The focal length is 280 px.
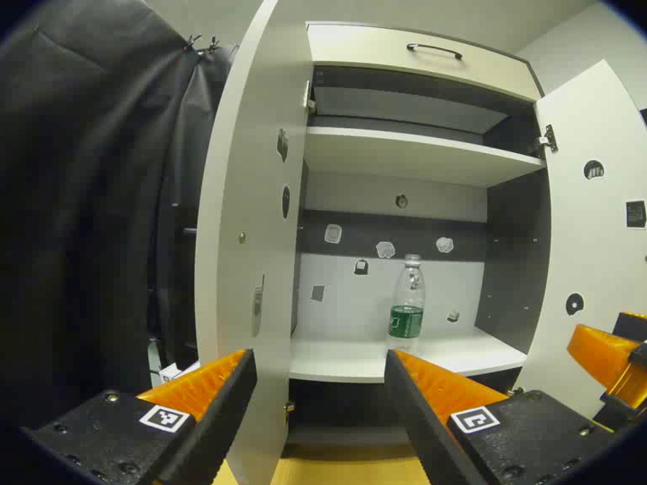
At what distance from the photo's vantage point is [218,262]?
5.59 inches

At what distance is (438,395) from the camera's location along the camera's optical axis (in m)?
0.090

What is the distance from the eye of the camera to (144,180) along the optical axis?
0.606m

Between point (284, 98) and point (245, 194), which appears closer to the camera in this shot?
point (245, 194)

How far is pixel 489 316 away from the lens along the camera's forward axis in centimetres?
57.2

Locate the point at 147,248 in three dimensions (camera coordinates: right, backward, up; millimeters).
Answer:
(-490, -642, -23)

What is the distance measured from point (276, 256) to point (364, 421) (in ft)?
1.598

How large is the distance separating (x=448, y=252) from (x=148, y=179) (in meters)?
0.838

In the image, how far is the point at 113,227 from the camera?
53.5 cm

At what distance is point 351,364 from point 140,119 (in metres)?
0.837

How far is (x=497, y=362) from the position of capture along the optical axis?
0.393 meters

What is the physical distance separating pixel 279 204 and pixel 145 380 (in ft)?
2.659

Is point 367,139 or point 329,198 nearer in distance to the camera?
point 367,139

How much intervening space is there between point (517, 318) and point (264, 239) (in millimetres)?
558

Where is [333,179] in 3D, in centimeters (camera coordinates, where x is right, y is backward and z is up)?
(2.4, -65.3, 17.8)

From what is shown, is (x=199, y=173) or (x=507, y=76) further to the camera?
(x=199, y=173)

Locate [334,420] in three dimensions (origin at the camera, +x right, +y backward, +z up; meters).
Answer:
(0.023, -0.468, -0.438)

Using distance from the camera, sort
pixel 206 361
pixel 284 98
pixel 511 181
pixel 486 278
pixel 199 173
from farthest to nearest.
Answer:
pixel 199 173 > pixel 486 278 > pixel 511 181 > pixel 284 98 > pixel 206 361

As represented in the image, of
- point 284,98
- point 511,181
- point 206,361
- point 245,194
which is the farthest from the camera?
point 511,181

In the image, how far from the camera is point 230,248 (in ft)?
0.521

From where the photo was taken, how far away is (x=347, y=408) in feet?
1.690

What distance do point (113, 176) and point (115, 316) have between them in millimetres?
416

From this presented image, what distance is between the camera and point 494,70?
0.379 m
